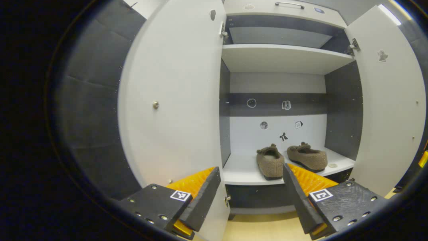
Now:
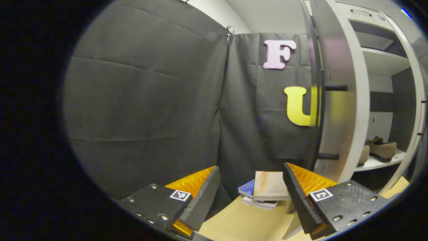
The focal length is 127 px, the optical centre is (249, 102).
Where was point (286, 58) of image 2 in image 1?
hidden
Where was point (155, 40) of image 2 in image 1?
[92, 50]
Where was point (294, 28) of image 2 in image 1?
hidden
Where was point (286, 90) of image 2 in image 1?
hidden
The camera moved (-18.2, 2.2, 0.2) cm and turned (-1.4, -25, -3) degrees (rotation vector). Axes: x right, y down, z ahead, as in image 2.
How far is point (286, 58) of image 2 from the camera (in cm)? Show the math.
Same point in image 1: hidden, so can't triangulate
Depth ≈ 110.5 cm
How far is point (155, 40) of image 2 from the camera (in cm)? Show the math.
Same point in image 1: (92, 50)
Lens distortion: too large to triangulate
Depth ≈ 55.1 cm
